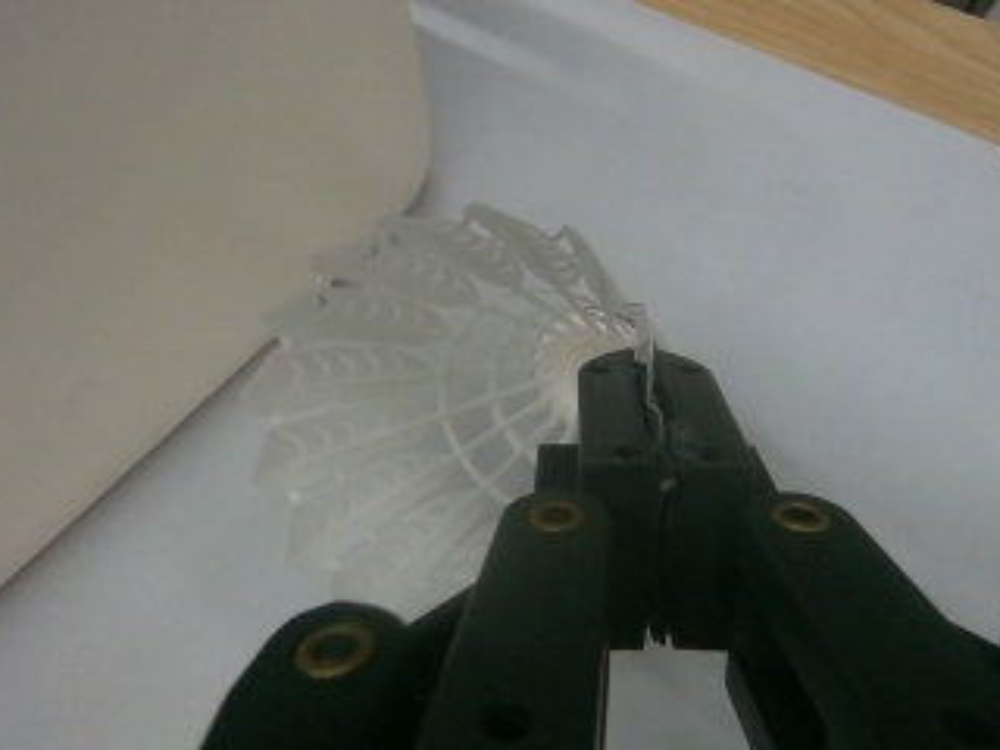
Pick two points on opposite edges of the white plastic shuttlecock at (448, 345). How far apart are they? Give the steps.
Actual size ~ 9.6 cm
Endpoints: (292, 554), (535, 229)
Apparent size = sqrt((535 - 292)**2 + (554 - 229)**2) = 406 px
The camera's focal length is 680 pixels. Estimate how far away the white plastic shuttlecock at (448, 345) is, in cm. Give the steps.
Distance from the camera = focal length * actual size / apparent size = 680 * 9.6 / 406 = 16.1 cm
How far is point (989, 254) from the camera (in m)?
0.20
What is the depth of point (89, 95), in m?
0.10
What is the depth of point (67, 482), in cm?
14.1
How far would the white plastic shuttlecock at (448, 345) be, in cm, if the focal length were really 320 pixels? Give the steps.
Distance from the camera = focal length * actual size / apparent size = 320 * 9.6 / 406 = 7.6 cm
